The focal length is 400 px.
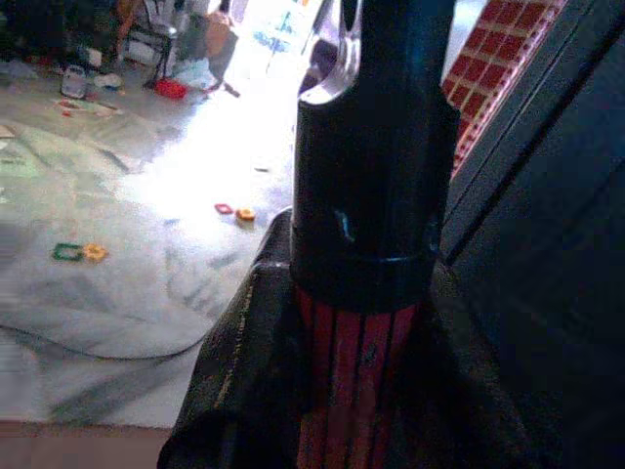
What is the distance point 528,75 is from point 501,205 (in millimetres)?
230

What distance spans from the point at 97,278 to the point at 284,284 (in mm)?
1255

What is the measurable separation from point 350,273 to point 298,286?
0.011m

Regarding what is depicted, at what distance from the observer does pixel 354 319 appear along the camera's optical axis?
63 millimetres

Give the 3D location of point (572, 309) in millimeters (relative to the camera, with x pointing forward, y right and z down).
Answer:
(723, 471, 137)

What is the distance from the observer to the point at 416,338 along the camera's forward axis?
6.9 centimetres

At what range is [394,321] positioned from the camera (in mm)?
64

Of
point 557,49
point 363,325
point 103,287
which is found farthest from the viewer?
point 103,287

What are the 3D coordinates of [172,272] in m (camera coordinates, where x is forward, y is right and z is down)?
(1.301, -0.469, 0.125)

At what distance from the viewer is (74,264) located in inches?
45.54

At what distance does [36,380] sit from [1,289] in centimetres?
28.8

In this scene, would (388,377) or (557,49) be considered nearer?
(388,377)

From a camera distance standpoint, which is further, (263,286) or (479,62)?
(479,62)

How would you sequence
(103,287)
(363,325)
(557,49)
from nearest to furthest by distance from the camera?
1. (363,325)
2. (557,49)
3. (103,287)

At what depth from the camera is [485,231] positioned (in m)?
0.768

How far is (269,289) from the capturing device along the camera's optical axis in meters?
0.065

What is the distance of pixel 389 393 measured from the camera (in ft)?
0.241

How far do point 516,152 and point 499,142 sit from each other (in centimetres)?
4.1

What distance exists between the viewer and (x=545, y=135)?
2.259 ft

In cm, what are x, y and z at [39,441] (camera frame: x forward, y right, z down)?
(77.5, -53.9, 40.5)

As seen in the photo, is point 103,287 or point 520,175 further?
point 103,287

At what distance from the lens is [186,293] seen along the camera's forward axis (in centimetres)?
124.7

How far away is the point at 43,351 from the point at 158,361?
25.2cm
